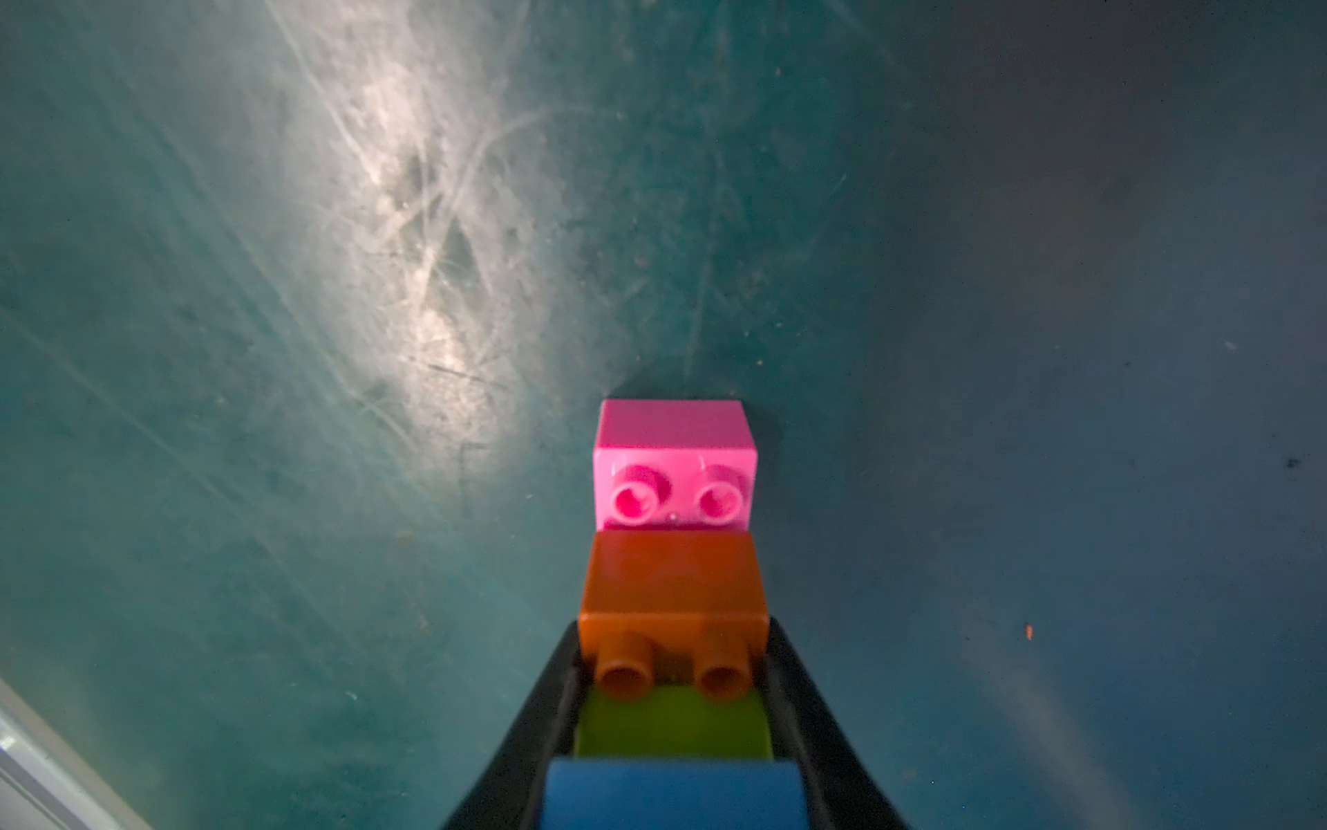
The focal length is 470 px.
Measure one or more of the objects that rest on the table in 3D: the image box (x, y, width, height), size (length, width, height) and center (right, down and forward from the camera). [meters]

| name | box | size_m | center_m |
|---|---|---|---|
| pink toy brick | [594, 400, 163, 130] | [0.030, 0.017, 0.025] | [0.002, 0.008, 0.097] |

